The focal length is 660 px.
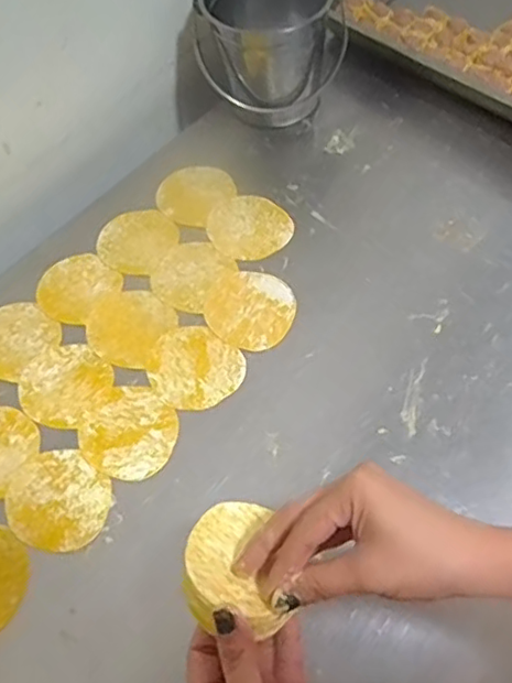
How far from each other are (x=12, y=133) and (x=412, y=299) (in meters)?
0.411

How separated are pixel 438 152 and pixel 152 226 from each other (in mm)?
312

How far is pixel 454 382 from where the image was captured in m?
0.564

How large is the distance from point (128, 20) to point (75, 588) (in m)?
0.572

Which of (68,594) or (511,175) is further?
(511,175)

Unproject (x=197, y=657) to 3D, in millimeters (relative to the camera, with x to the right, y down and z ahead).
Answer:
(-33, 181, 389)

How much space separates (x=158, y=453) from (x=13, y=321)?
0.201 metres

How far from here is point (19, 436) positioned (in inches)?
22.81

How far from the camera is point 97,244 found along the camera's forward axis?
67.7 centimetres

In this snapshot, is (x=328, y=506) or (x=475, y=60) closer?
(x=328, y=506)

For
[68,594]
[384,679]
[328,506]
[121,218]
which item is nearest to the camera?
[328,506]

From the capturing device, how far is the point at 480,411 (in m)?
0.549

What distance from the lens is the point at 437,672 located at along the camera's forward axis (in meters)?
0.465

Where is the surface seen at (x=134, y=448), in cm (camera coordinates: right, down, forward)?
(-10.1, 9.0, 56.5)

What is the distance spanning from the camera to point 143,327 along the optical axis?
0.623 meters

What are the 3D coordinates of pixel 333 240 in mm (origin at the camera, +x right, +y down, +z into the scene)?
(76, -100, 650)

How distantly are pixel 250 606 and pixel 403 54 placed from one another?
0.597 m

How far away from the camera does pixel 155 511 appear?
537 mm

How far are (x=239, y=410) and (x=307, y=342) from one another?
0.289 feet

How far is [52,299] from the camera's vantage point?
0.647 m

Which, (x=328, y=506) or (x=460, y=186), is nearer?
(x=328, y=506)

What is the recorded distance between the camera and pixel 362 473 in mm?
354

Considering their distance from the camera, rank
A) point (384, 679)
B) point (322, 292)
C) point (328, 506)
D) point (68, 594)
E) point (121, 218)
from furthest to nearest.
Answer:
1. point (121, 218)
2. point (322, 292)
3. point (68, 594)
4. point (384, 679)
5. point (328, 506)
